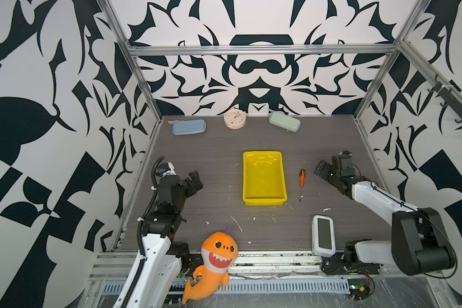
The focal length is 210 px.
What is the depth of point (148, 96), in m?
1.14
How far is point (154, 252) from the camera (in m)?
0.50
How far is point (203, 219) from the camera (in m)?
0.86
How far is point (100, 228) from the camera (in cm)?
79.3
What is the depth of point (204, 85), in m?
1.13
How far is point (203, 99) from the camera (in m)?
1.20
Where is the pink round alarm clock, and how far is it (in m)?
(234, 119), 1.189 m
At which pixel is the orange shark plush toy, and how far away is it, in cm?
(219, 250), 70.6 cm
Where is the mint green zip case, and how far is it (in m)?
(287, 122), 1.183 m
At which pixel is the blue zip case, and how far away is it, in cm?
(188, 126), 115.1 cm
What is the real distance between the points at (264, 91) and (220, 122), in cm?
30.1
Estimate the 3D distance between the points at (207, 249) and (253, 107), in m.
0.78
